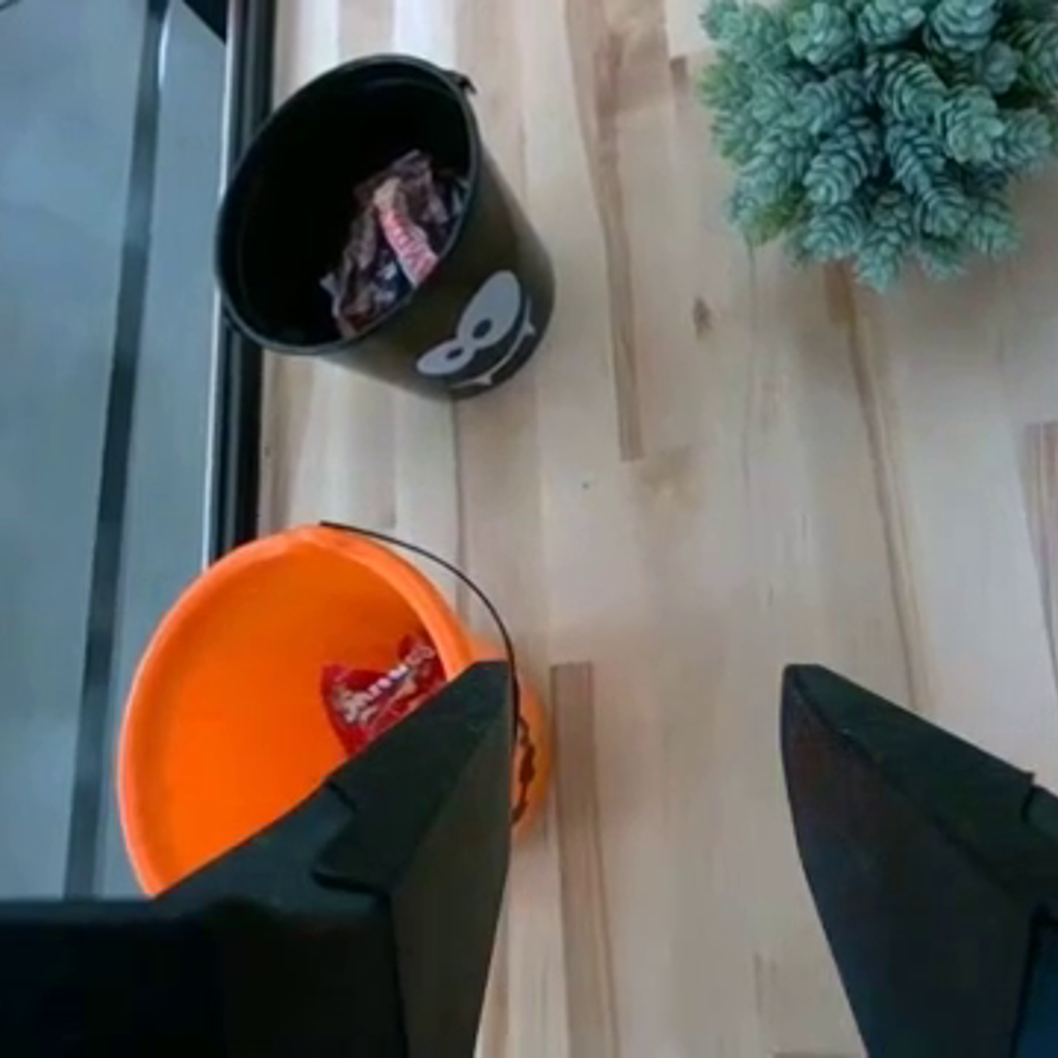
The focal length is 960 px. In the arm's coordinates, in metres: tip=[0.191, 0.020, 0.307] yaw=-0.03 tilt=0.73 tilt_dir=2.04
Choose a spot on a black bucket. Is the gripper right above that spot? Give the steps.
Black bucket: pixel (383, 107)
Where the gripper would land: (901, 780)
Gap right in the picture ~ -0.201 m
Gap up in the picture ~ 0.315 m
Picture right, in the arm's axes = (cos(yaw), sin(yaw)) = (cos(-0.03), sin(-0.03)) = (1.000, -0.030)
Picture up, in the arm's axes = (-sin(yaw), cos(yaw)) = (0.030, 1.000)
Move = gap right * picture right + gap up * picture up = -0.201 * (1.000, -0.030) + 0.315 * (0.030, 1.000) = (-0.192, 0.321) m
Target = tip + move = (0.191, 0.020) + (-0.192, 0.321) = (-0.001, 0.341) m
Distance to move = sqrt((-0.192)**2 + 0.321**2) = 0.374 m
Lined up (within 0.02 m)? 0.374 >= 0.02, so no
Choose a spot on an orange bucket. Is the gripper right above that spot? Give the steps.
Orange bucket: pixel (310, 601)
Where the gripper would land: (901, 780)
Gap right in the picture ~ -0.226 m
Gap up in the picture ~ 0.075 m
Picture right, in the arm's axes = (cos(yaw), sin(yaw)) = (cos(-0.03), sin(-0.03)) = (1.000, -0.030)
Picture up, in the arm's axes = (-sin(yaw), cos(yaw)) = (0.030, 1.000)
Move = gap right * picture right + gap up * picture up = -0.226 * (1.000, -0.030) + 0.075 * (0.030, 1.000) = (-0.224, 0.082) m
Target = tip + move = (0.191, 0.020) + (-0.224, 0.082) = (-0.033, 0.102) m
Distance to move = sqrt((-0.224)**2 + 0.082**2) = 0.239 m
Lined up (within 0.02 m)? 0.239 >= 0.02, so no
